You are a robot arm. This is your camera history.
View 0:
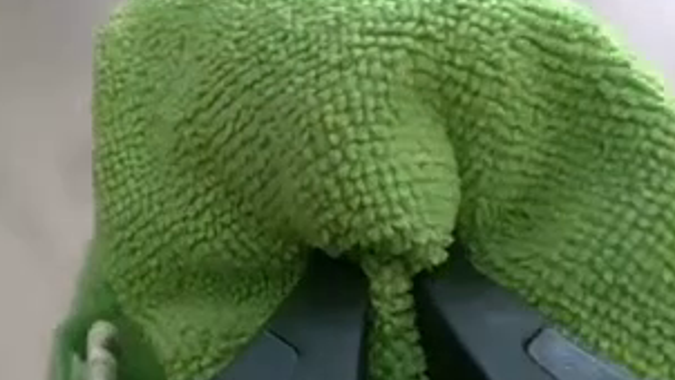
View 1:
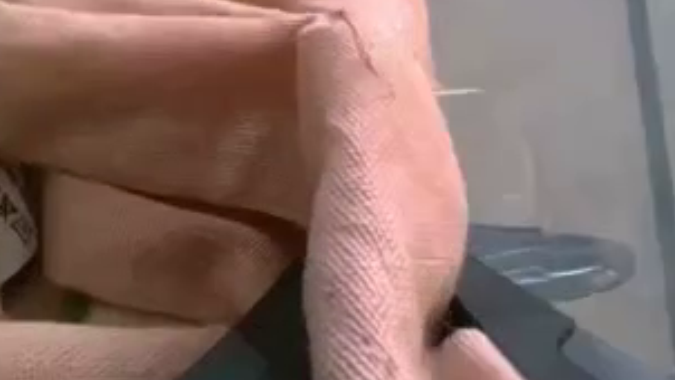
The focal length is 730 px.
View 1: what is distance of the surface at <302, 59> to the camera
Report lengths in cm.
roughly 8.9 cm
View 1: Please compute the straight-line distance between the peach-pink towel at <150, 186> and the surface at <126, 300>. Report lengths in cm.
roughly 1.8 cm
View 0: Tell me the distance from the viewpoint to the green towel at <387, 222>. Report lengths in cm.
roughly 9.0 cm
